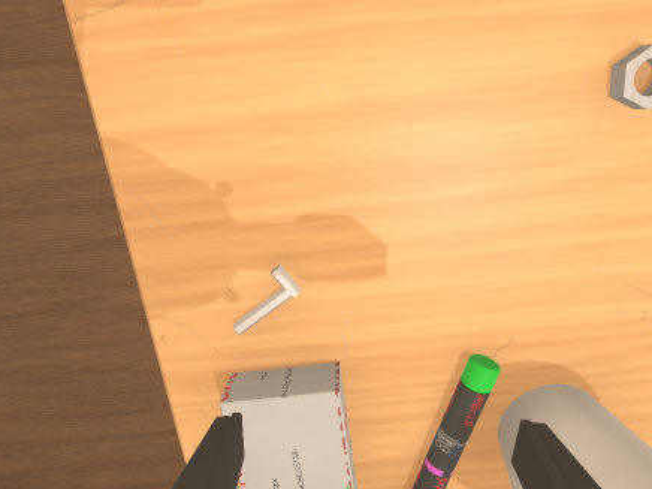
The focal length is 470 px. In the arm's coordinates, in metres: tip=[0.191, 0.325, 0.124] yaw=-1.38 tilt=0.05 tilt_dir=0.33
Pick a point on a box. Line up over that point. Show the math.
Box: at (298, 468)
Going straight down, the gripper lands at: (361, 277)
Offset right in the picture ≈ -0.026 m
Offset up in the picture ≈ -0.086 m
Picture right, in the arm's axes = (cos(yaw), sin(yaw)) = (cos(-1.38), sin(-1.38)) = (0.190, -0.982)
Picture up, in the arm's axes = (-sin(yaw), cos(yaw)) = (0.982, 0.190)
Move = offset right × picture right + offset up × picture up = -0.026 × (0.190, -0.982) + (-0.086) × (0.982, 0.190) = (-0.089, 0.009) m
New position = tip + move = (0.191, 0.325) + (-0.089, 0.009) = (0.102, 0.334) m
Distance to move = √((-0.089)² + 0.009²) = 0.089 m
Lined up already (within 0.02 m)? 0.089 ≥ 0.02, so no
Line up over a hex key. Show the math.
Hex key: at (269, 302)
Going straight down, the gripper lands at: (361, 277)
Offset right in the picture ≈ -0.040 m
Offset up in the picture ≈ -0.012 m
Picture right, in the arm's axes = (cos(yaw), sin(yaw)) = (cos(-1.38), sin(-1.38)) = (0.190, -0.982)
Picture up, in the arm's axes = (-sin(yaw), cos(yaw)) = (0.982, 0.190)
Move = offset right × picture right + offset up × picture up = -0.040 × (0.190, -0.982) + (-0.012) × (0.982, 0.190) = (-0.019, 0.037) m
New position = tip + move = (0.191, 0.325) + (-0.019, 0.037) = (0.172, 0.362) m
Distance to move = √((-0.019)² + 0.037²) = 0.042 m
Lined up already (within 0.02 m)? 0.042 ≥ 0.02, so no
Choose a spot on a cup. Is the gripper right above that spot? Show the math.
Cup: at (624, 479)
Going straight down, the gripper lands at: (361, 277)
Offset right in the picture ≈ 0.091 m
Offset up in the picture ≈ -0.046 m
Picture right, in the arm's axes = (cos(yaw), sin(yaw)) = (cos(-1.38), sin(-1.38)) = (0.190, -0.982)
Picture up, in the arm's axes = (-sin(yaw), cos(yaw)) = (0.982, 0.190)
Move = offset right × picture right + offset up × picture up = 0.091 × (0.190, -0.982) + (-0.046) × (0.982, 0.190) = (-0.028, -0.098) m
New position = tip + move = (0.191, 0.325) + (-0.028, -0.098) = (0.163, 0.227) m
Distance to move = √((-0.028)² + (-0.098)²) = 0.102 m
Lined up (within 0.02 m)? 0.102 ≥ 0.02, so no
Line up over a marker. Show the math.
Marker: at (446, 447)
Going straight down, the gripper lands at: (361, 277)
Offset right in the picture ≈ 0.044 m
Offset up in the picture ≈ -0.081 m
Picture right, in the arm's axes = (cos(yaw), sin(yaw)) = (cos(-1.38), sin(-1.38)) = (0.190, -0.982)
Picture up, in the arm's axes = (-sin(yaw), cos(yaw)) = (0.982, 0.190)
Move = offset right × picture right + offset up × picture up = 0.044 × (0.190, -0.982) + (-0.081) × (0.982, 0.190) = (-0.071, -0.059) m
New position = tip + move = (0.191, 0.325) + (-0.071, -0.059) = (0.120, 0.266) m
Distance to move = √((-0.071)² + (-0.059)²) = 0.092 m
Lined up already (within 0.02 m)? 0.092 ≥ 0.02, so no
